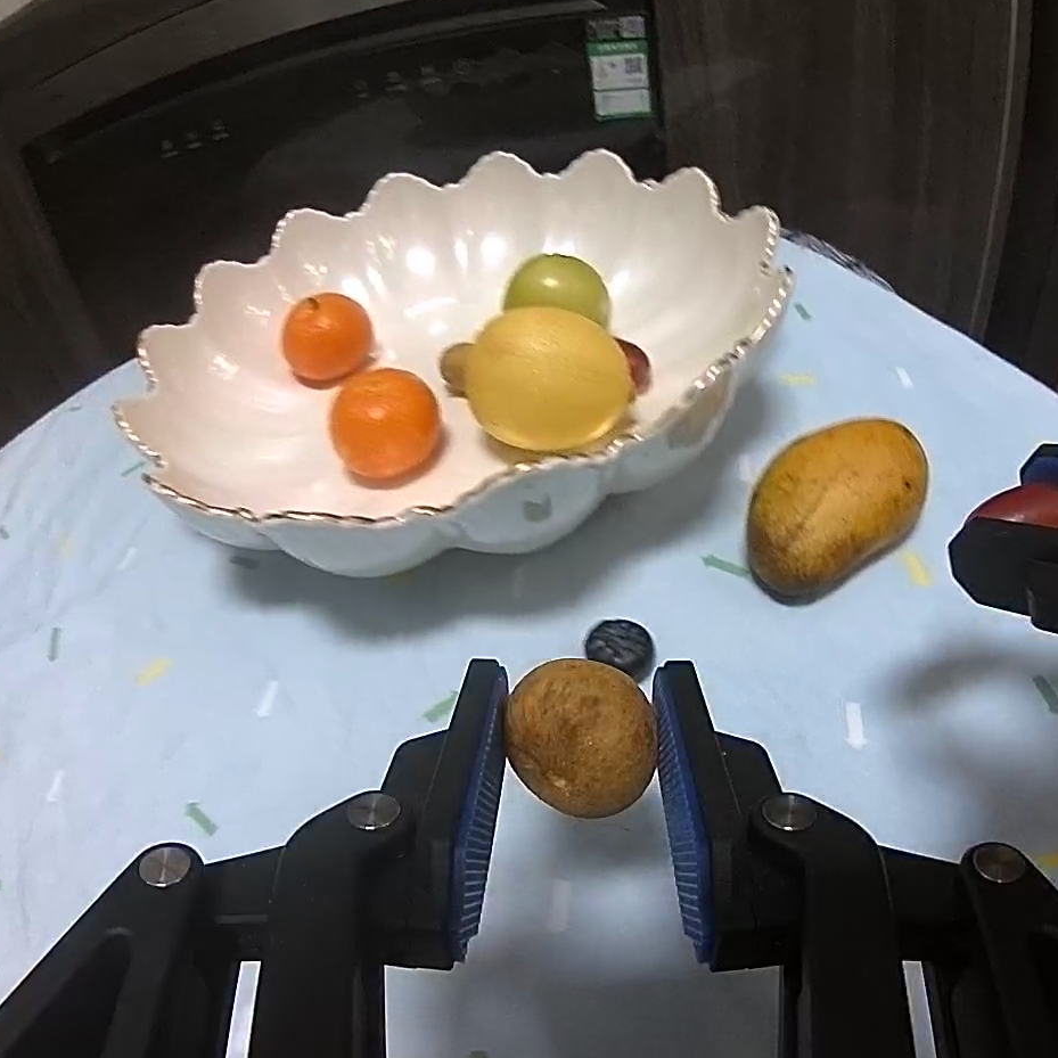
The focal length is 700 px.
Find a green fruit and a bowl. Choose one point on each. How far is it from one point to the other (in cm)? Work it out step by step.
Green fruit: at (555, 288), depth ≈ 28.9 cm
Bowl: at (224, 425), depth ≈ 28.8 cm
Gap across the image ≈ 16.1 cm
Depth gap = 28.9 - 28.8 = 0.1 cm
Total distance = √(gap across the image² + depth gap²) = √(16.1² + 0.1²) = 16.1 cm
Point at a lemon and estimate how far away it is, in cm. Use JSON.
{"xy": [551, 379], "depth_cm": 24.4}
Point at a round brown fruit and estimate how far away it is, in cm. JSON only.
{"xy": [580, 735], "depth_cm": 10.6}
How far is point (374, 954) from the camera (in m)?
0.06
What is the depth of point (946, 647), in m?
0.20
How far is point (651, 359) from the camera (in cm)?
31.1
